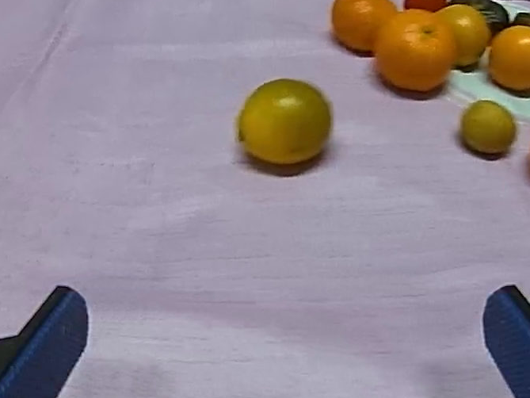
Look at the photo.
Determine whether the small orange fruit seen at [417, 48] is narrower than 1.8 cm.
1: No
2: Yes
1
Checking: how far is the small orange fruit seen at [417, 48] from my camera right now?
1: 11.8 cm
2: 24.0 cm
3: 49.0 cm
2
